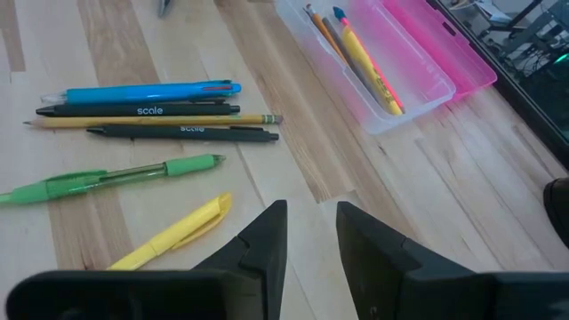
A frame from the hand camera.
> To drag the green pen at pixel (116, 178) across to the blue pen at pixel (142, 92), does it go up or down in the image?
up
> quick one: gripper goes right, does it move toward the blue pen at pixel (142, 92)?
no
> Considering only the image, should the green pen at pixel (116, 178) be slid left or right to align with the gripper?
right
